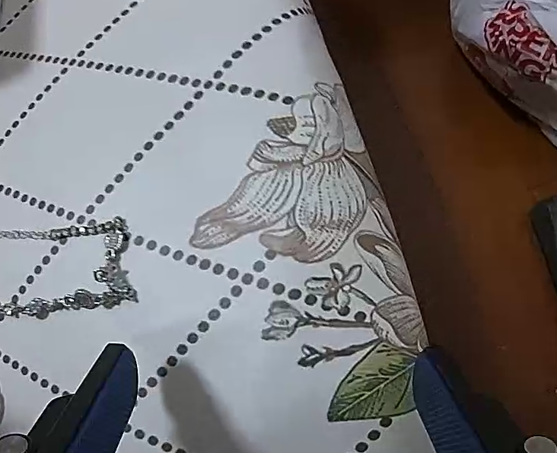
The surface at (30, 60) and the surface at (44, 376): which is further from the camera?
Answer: The surface at (30, 60)
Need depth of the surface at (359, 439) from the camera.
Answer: 120 millimeters
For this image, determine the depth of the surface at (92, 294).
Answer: 143 millimeters
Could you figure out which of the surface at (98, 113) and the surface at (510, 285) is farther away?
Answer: The surface at (510, 285)
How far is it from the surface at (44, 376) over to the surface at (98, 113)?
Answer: 95 millimeters
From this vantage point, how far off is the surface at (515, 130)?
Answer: 572 millimeters
